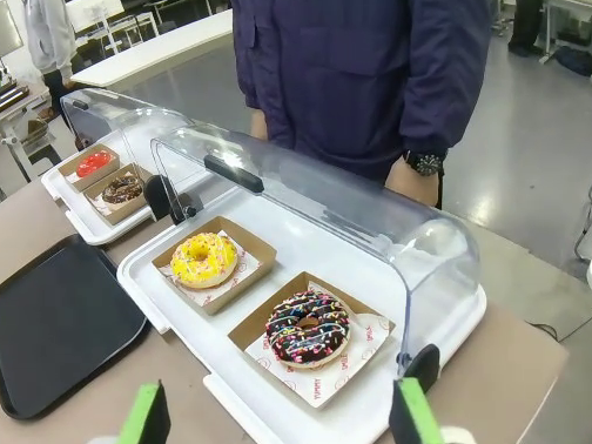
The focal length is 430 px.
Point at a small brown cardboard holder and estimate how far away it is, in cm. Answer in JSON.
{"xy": [263, 253], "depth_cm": 56.7}
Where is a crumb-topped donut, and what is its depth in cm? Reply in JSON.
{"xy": [307, 327], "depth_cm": 45.8}
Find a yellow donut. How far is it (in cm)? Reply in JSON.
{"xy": [203, 262], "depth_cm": 56.6}
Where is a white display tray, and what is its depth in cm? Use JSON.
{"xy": [294, 432], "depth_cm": 40.7}
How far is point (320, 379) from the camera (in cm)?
42.3
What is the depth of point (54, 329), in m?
0.610
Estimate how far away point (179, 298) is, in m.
0.596
